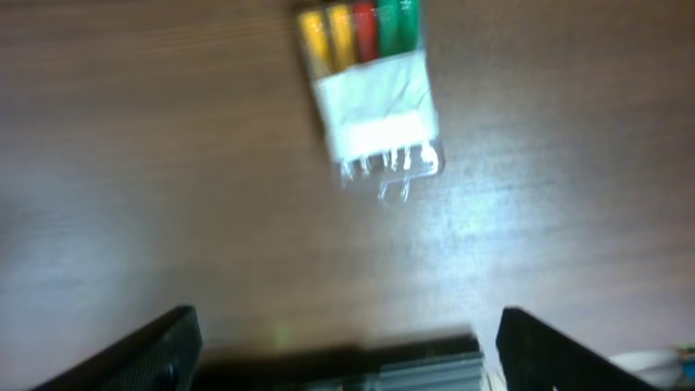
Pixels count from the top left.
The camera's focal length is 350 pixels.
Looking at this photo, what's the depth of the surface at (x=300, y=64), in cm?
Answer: 21.8 cm
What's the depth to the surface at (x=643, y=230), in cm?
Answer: 29.6 cm
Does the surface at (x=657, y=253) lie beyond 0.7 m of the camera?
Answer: no
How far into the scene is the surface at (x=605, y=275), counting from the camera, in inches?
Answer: 12.5 in
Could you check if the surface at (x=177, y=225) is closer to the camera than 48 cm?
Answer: yes
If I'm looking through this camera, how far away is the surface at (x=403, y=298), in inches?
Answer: 12.3 in
